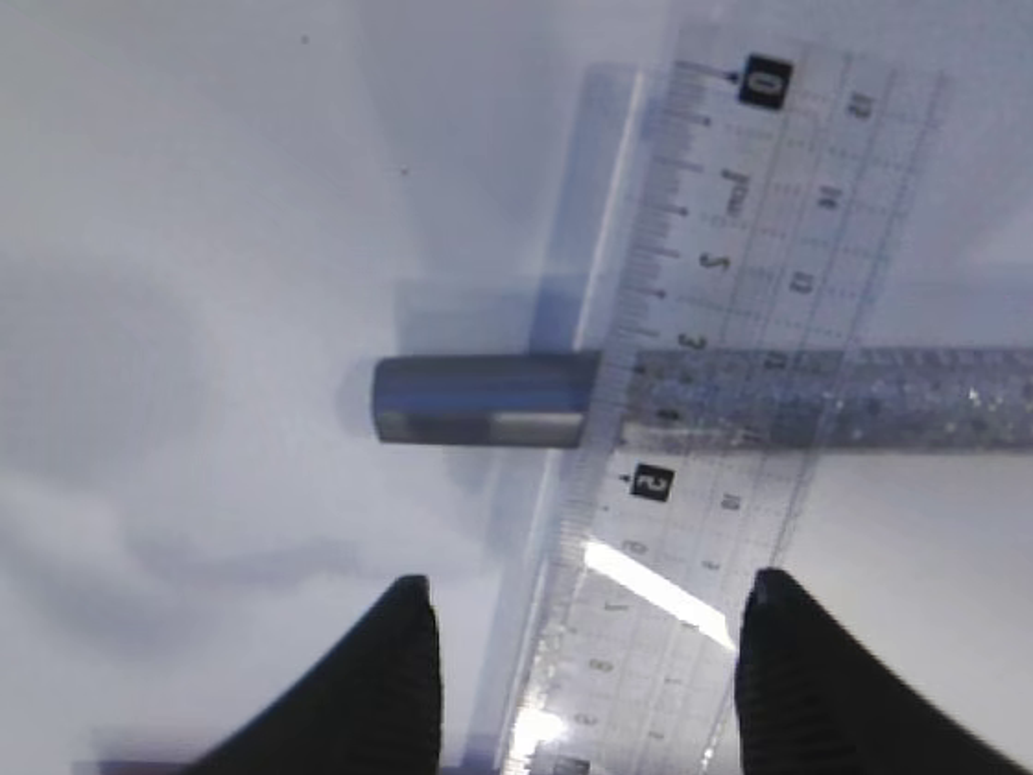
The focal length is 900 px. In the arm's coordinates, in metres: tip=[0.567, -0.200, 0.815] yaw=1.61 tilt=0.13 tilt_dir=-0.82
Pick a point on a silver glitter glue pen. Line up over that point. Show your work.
Silver glitter glue pen: pixel (960, 399)
Spot straight below the gripper: (586, 583)
Gap right in the picture ≈ 0.047 m
Gap up in the picture ≈ 0.026 m
Picture right, in the arm's axes = (cos(yaw), sin(yaw)) = (cos(1.61), sin(1.61)) = (-0.039, 0.999)
Picture up, in the arm's axes = (-sin(yaw), cos(yaw)) = (-0.999, -0.039)
Move = gap right × picture right + gap up × picture up = 0.047 × (-0.039, 0.999) + 0.026 × (-0.999, -0.039) = (-0.028, 0.046) m
Target = tip + move = (0.567, -0.200) + (-0.028, 0.046) = (0.539, -0.154) m
Distance to move = √((-0.028)² + 0.046²) = 0.054 m
Lined up to begin with (within 0.02 m)? 0.054 ≥ 0.02, so no
